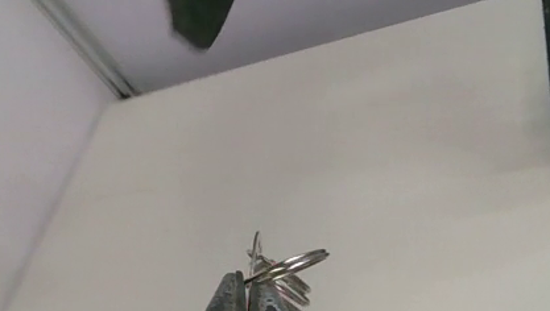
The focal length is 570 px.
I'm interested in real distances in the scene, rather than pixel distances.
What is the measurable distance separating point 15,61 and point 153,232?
36.9 centimetres

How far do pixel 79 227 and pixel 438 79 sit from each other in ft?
1.75

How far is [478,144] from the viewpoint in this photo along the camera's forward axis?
0.58 meters

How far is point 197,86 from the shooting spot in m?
0.92

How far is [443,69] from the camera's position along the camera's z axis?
68.4 cm

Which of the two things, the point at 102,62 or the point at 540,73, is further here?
the point at 102,62

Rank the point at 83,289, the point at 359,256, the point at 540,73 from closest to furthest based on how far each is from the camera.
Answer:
1. the point at 359,256
2. the point at 540,73
3. the point at 83,289

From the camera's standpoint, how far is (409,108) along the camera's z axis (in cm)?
66.6

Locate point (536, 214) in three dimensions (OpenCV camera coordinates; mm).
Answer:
(230, 52, 504)

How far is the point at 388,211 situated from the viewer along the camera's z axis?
1.906 feet

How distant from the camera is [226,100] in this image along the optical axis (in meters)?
0.86

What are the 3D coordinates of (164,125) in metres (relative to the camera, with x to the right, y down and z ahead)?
(-0.173, -0.045, 0.889)

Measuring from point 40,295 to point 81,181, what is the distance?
0.693 feet

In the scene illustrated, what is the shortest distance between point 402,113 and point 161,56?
1.596 ft

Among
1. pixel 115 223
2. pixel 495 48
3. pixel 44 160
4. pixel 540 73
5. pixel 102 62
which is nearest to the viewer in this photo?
pixel 540 73

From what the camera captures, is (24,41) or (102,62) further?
(102,62)

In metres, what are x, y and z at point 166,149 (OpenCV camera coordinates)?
(-0.161, -0.008, 0.842)

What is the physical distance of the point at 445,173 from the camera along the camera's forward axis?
58.0 centimetres

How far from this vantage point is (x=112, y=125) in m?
0.97

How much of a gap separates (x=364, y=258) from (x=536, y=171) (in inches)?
6.97

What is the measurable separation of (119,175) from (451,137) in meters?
0.49

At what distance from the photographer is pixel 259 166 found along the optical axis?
0.72m
